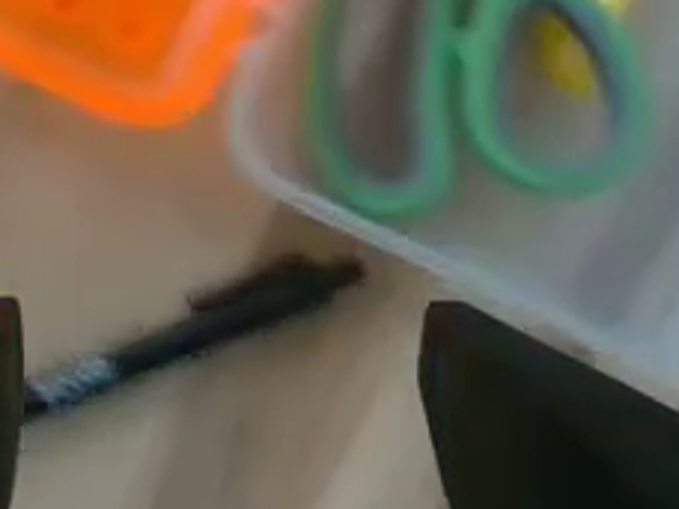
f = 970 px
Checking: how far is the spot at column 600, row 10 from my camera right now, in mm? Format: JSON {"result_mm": 230}
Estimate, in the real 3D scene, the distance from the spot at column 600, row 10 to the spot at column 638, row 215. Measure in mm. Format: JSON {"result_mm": 51}
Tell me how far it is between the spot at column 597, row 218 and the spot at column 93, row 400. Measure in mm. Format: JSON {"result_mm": 128}
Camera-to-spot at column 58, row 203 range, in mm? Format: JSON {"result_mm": 229}
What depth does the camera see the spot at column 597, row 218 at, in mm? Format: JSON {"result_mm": 244}
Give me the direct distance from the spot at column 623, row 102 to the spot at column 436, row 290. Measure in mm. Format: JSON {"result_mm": 61}
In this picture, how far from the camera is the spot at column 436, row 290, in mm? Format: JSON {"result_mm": 246}
